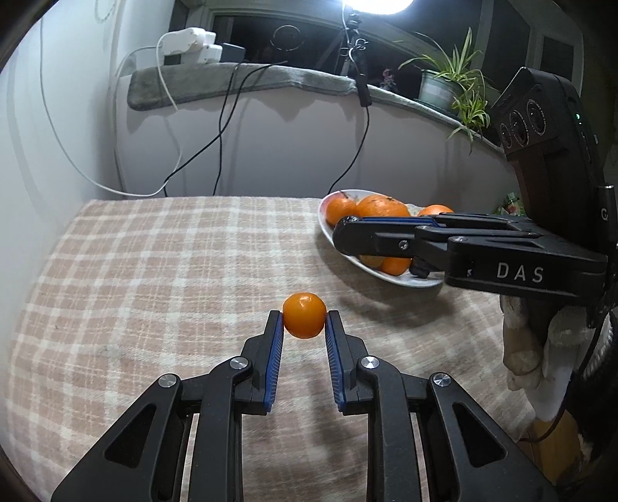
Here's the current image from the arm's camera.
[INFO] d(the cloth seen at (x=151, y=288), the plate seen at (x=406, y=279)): 246 mm
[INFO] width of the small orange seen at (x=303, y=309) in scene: 21 mm
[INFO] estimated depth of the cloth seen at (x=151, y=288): 186 mm
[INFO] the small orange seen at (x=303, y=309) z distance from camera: 113 mm
